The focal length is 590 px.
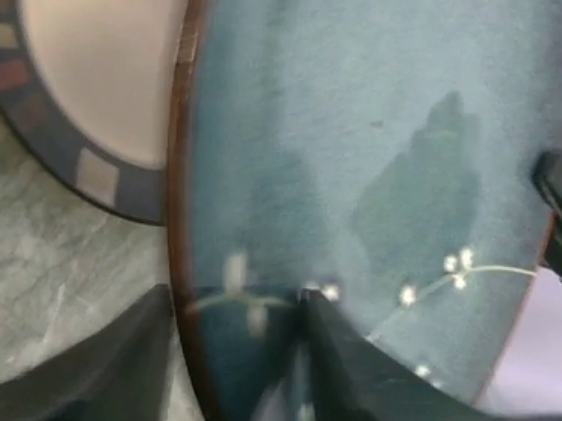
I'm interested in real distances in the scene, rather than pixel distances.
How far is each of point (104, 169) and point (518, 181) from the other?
197 mm

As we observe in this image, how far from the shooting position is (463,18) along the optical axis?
0.611 ft

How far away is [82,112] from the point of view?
0.304m

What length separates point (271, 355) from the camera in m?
0.132

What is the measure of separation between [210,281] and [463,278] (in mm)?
129

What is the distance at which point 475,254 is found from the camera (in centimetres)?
22.2

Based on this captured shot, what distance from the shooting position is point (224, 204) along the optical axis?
0.388 ft

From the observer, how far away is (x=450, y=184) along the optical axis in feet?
0.668

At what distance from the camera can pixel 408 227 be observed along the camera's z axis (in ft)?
0.614

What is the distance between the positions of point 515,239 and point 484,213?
0.083ft

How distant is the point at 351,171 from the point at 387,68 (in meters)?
0.030

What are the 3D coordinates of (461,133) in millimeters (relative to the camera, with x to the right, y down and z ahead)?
(61, -26, 203)

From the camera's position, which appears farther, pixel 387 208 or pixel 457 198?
pixel 457 198

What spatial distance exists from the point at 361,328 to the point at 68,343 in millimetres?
199

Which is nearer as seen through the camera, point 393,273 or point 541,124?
point 393,273

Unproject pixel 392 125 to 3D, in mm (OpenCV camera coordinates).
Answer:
(31, -24, 169)

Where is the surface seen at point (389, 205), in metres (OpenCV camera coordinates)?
(0.032, -0.001, 0.176)

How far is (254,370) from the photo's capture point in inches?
5.02

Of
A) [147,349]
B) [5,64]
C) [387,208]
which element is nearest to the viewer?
[147,349]

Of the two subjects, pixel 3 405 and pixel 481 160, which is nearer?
pixel 3 405

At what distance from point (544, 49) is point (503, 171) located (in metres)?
0.047

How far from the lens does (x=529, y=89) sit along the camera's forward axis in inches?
8.82

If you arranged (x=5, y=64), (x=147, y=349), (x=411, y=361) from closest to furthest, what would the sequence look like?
(x=147, y=349) < (x=411, y=361) < (x=5, y=64)
